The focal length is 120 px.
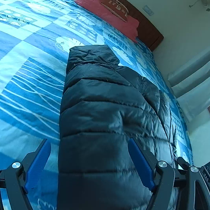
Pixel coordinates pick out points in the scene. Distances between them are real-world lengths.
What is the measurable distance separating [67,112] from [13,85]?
104 millimetres

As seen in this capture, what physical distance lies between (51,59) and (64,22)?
0.303 metres

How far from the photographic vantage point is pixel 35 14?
309 mm

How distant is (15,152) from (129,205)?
0.483ft

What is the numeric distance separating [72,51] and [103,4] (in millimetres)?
1179

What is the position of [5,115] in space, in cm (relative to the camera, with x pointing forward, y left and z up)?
(12.3, 13.4, -1.4)

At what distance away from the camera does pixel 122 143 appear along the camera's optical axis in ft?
0.415

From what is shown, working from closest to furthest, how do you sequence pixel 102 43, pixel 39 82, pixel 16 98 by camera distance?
pixel 16 98 < pixel 39 82 < pixel 102 43

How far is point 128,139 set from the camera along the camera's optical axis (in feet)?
0.437

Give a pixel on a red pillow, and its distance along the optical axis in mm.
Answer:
(105, 9), 973 mm

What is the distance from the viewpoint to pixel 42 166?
0.080 m

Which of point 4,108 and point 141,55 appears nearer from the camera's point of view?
point 4,108

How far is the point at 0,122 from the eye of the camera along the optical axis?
0.114 metres

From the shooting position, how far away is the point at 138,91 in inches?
7.73

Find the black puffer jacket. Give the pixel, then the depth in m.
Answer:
[107, 118], 0.139 m

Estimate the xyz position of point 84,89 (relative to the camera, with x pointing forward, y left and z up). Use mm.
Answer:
(162, 28, 21)

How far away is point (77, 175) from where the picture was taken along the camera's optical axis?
0.101m

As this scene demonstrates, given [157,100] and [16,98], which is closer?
[16,98]

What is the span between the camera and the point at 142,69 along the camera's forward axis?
0.738m
